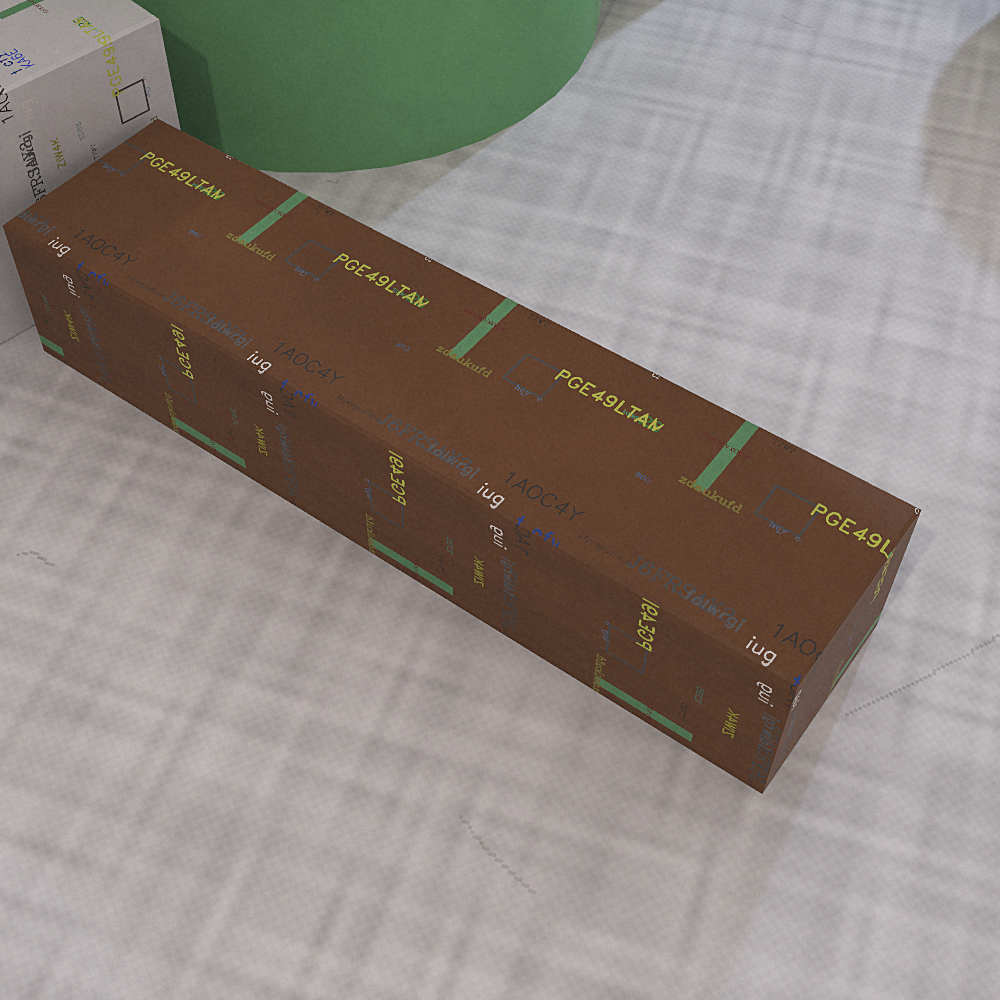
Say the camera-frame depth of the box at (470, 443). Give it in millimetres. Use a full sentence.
The camera's distance to the box at (470, 443) comes out to 273mm.
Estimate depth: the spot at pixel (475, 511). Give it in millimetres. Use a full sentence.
Seen from the camera, the spot at pixel (475, 511) lies at a depth of 268mm.
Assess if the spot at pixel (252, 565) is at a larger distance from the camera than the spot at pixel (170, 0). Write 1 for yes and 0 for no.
0
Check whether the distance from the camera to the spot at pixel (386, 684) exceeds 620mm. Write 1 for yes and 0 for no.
0
